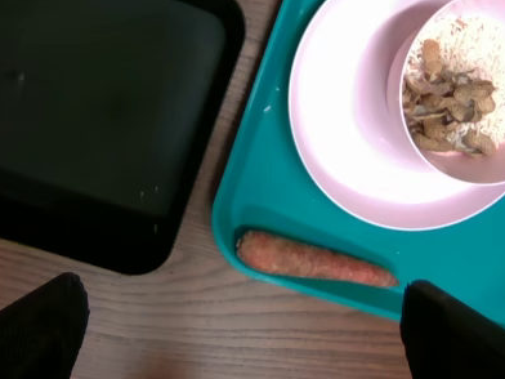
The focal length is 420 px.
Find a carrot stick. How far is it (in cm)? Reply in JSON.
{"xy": [275, 255], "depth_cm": 28.6}
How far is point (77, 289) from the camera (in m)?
0.092
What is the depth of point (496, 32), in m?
0.265
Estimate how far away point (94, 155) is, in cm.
29.1
